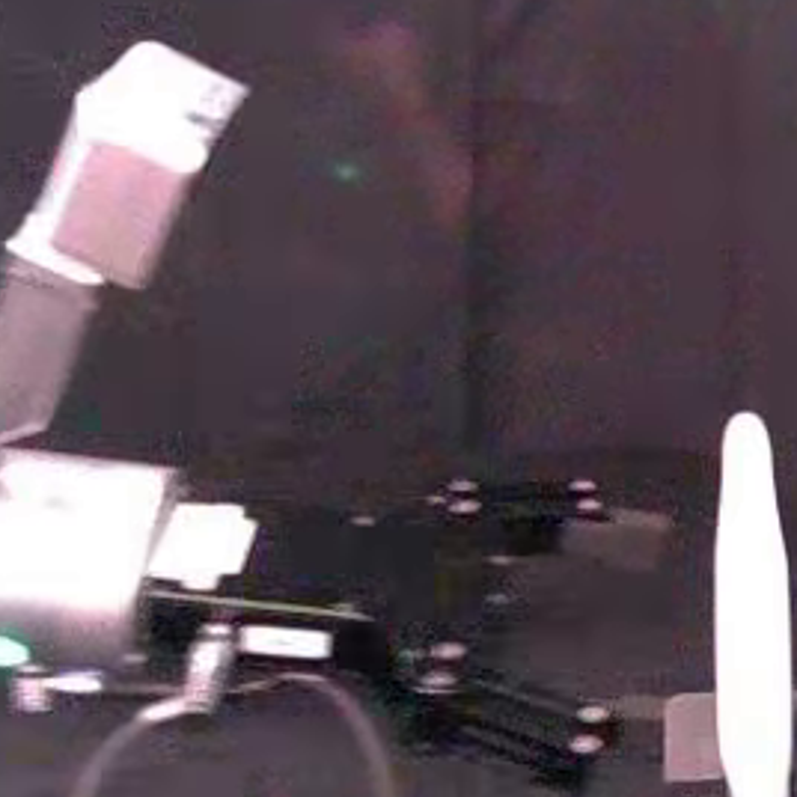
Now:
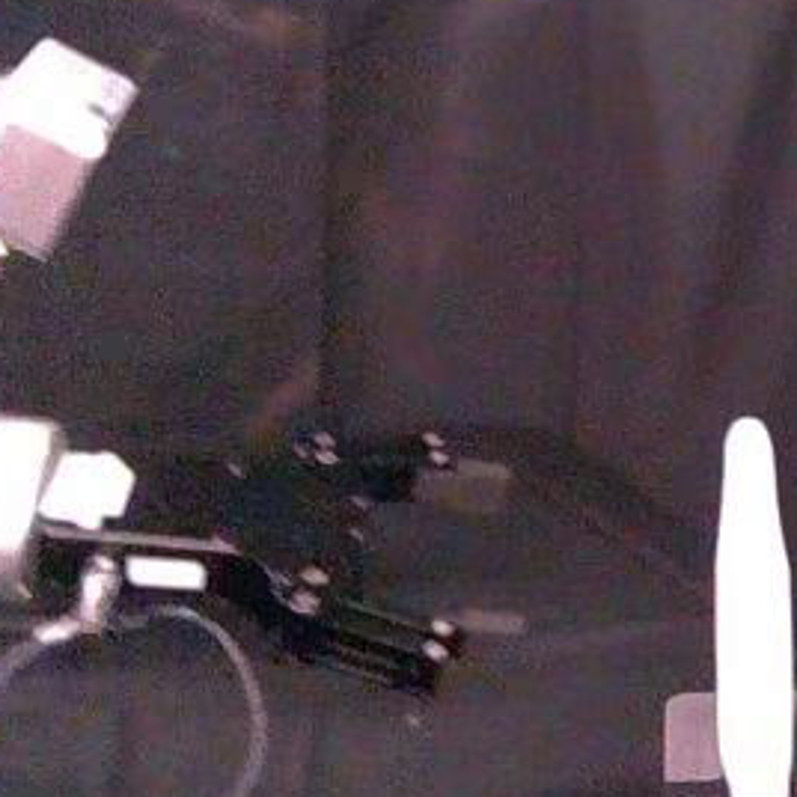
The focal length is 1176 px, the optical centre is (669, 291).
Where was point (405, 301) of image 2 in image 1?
[556, 319]
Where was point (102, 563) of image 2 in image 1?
[216, 630]
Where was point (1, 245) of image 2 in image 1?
[92, 274]
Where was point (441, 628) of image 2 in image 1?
[593, 715]
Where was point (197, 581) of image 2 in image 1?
[321, 650]
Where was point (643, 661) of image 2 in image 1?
out of view
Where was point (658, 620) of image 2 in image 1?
out of view
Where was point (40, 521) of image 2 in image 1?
[148, 582]
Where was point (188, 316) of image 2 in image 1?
[337, 336]
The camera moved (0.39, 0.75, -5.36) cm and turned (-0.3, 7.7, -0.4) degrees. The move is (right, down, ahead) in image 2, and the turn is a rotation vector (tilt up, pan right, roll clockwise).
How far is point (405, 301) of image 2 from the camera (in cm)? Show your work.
Same point in image 1: (556, 319)
Lens distortion: small
Corrected for the turn = (556, 319) rotated by (0.3, -7.7, 0.4) degrees = (393, 312)
Disparity in x = 393 - 405 = -12 px
Pixels from centre = 393 - 669 = -276 px
Depth = (focal length · move right - pixels from centre · move ahead) / disparity = (1176 · 0.39 - (-276) · (-5.36)) / (-12) = (458.64 - 1479.36) / (-12) = -1020.72 / (-12) = 85.1 cm
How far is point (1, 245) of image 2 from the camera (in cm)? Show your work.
Same point in image 1: (92, 274)
Lens distortion: small
Corrected for the turn = (92, 274) rotated by (0.3, -7.7, 0.4) degrees = (-119, 261)
Disparity in x = -119 - 1 = -120 px
Pixels from centre = -119 - 669 = -788 px
Depth = (focal length · move right - pixels from centre · move ahead) / disparity = (1176 · 0.39 - (-788) · (-5.36)) / (-120) = (458.64 - 4223.68) / (-120) = -3765.04 / (-120) = 31.4 cm
